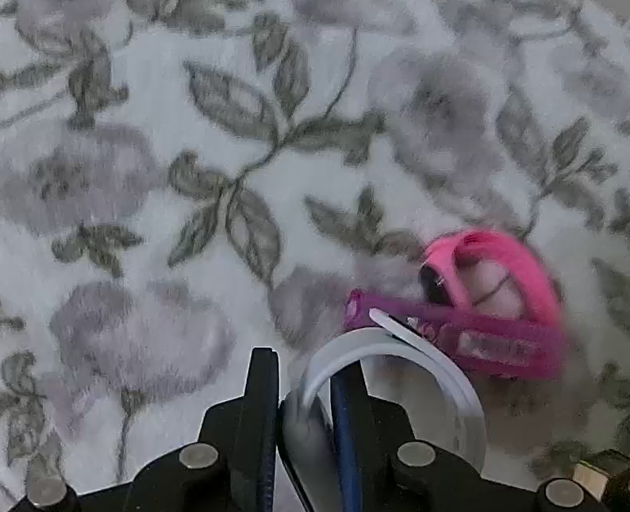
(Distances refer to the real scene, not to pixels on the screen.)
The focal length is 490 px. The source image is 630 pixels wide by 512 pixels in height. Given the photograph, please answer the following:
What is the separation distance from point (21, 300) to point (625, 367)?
265 millimetres

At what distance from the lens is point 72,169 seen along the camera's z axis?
0.182m

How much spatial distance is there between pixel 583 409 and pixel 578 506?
14.7cm

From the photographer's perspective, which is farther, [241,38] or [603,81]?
[603,81]

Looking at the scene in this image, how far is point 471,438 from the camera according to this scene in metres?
0.113

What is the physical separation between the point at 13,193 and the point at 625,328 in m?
0.285

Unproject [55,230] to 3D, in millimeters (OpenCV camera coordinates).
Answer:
(-102, -9, 173)

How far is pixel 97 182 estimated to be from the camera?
7.19 inches

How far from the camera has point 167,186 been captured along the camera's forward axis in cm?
18.7

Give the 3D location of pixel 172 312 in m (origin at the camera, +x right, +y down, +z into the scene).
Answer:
(-0.052, 0.021, 0.172)

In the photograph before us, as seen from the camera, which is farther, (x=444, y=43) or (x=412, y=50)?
(x=444, y=43)

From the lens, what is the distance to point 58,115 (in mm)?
189

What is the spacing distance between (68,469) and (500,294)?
183mm

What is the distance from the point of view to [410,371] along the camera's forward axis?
179 mm

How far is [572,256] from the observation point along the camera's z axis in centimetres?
20.8

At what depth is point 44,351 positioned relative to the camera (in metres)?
0.158

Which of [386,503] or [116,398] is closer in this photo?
[386,503]

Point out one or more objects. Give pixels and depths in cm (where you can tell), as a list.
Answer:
- white wristband (428, 383)
- pink watch (491, 268): 19.9 cm
- purple lighter (459, 336): 16.1 cm
- floral blanket (23, 169): 17.9 cm
